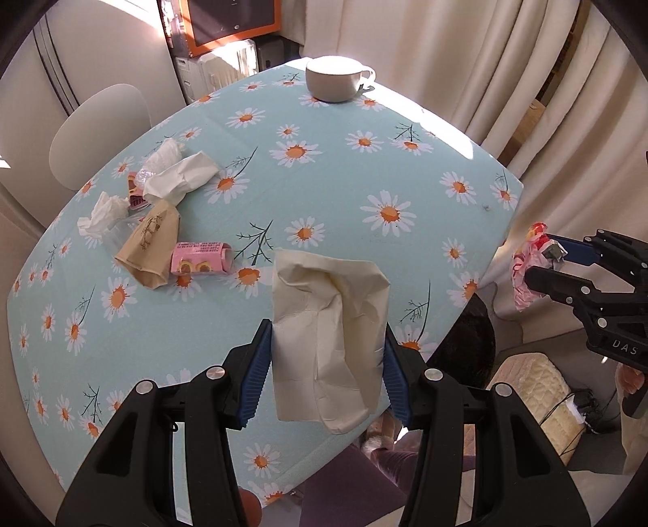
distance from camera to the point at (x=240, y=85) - 16 inches
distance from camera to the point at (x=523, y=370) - 23 inches
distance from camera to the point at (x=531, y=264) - 5 inches
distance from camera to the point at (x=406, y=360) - 3 inches
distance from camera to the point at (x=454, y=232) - 11 inches
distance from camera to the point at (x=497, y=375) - 27 inches
